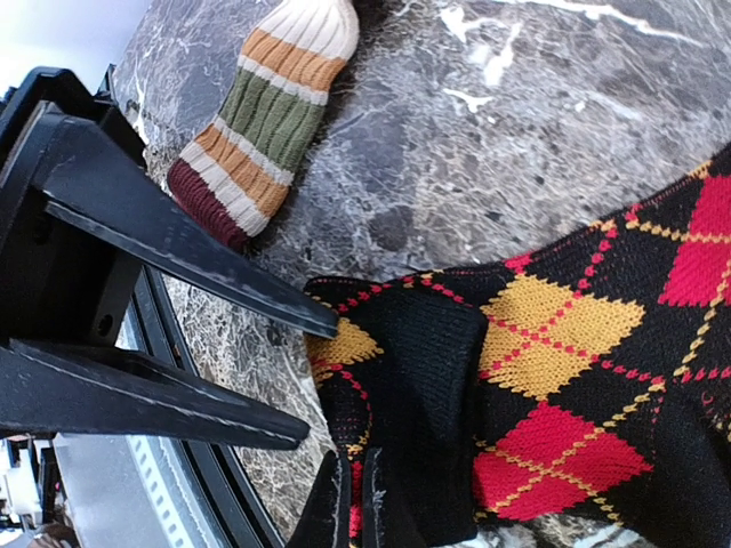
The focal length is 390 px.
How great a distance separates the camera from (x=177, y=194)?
7.49 inches

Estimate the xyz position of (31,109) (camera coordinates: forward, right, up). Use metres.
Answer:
(0.071, -0.085, 0.043)

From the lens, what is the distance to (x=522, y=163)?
0.10m

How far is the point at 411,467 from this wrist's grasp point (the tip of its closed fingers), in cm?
1.4

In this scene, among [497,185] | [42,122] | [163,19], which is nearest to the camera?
[42,122]

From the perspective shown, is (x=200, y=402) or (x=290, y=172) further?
(x=290, y=172)

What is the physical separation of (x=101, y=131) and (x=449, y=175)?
0.326ft

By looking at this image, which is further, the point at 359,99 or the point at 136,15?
the point at 136,15

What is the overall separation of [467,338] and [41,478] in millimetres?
767

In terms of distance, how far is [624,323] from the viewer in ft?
0.26

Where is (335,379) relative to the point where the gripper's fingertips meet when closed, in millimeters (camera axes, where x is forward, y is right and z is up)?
(2, -6, 26)

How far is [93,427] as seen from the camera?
65 millimetres

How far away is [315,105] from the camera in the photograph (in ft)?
0.49

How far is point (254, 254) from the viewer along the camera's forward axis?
0.567ft

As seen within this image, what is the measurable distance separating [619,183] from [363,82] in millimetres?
103

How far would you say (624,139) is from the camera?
0.284 feet

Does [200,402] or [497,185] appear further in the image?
[497,185]

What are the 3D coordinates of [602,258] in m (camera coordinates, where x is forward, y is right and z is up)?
(0.084, 0.062, 0.004)

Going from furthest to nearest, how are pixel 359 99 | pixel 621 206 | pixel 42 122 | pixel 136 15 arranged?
1. pixel 136 15
2. pixel 359 99
3. pixel 621 206
4. pixel 42 122

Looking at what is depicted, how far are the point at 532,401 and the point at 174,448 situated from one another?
0.683 ft

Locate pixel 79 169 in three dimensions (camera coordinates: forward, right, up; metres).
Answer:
(0.068, -0.060, 0.022)

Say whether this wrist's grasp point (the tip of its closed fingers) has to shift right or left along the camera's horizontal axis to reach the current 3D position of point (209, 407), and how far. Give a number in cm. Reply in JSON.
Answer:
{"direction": "left", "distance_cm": 3.2}

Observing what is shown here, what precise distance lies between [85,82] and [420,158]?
59.7 centimetres

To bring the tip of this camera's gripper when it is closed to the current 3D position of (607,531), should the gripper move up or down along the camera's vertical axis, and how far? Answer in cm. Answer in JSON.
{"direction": "down", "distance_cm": 2.0}

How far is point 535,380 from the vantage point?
9.0 cm

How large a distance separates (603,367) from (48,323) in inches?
5.79

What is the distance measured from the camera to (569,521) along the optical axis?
84 mm
